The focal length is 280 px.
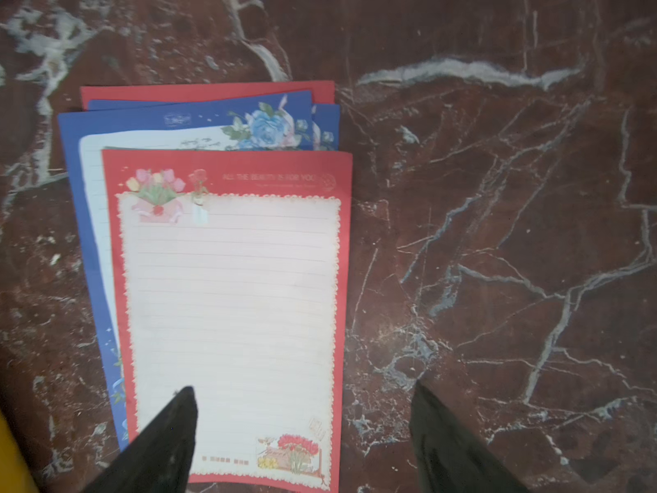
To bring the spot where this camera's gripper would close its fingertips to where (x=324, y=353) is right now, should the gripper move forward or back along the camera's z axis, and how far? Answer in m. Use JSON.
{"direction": "forward", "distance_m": 0.103}

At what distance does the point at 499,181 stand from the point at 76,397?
35.6 cm

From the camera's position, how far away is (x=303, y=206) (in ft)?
0.597

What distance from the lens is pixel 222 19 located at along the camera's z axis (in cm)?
16.7

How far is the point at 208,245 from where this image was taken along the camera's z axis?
0.189 meters

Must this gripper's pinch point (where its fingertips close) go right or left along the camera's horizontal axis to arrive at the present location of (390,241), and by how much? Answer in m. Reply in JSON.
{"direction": "right", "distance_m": 0.050}

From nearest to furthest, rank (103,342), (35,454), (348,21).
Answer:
(348,21) < (103,342) < (35,454)

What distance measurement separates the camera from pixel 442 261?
0.198 m

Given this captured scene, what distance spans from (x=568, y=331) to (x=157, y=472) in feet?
0.822

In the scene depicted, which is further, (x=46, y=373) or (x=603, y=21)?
(x=46, y=373)

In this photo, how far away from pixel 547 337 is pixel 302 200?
0.191 meters

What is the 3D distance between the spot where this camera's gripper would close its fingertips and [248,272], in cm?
11.4

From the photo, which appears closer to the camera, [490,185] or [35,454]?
[490,185]

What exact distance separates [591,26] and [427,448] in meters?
0.231

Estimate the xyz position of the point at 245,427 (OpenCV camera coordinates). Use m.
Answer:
(-0.067, 0.133, 0.215)

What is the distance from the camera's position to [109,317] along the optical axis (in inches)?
7.73

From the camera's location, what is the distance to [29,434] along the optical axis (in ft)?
0.712

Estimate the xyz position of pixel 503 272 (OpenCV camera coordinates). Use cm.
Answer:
(11.7, 1.6, 20.0)

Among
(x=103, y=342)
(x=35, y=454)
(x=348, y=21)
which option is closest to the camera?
(x=348, y=21)

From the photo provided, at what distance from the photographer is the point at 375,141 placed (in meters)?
0.183

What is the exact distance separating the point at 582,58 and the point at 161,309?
1.023ft

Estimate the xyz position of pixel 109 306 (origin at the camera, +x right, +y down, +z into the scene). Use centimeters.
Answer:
(-16.6, 4.2, 19.4)

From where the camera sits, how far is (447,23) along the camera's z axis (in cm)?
17.2

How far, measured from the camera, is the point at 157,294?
0.194 m

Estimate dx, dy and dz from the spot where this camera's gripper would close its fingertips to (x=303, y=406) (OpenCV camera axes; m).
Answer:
(-0.011, 0.063, 0.115)

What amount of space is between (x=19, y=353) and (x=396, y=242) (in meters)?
0.312

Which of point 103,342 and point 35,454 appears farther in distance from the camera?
point 35,454
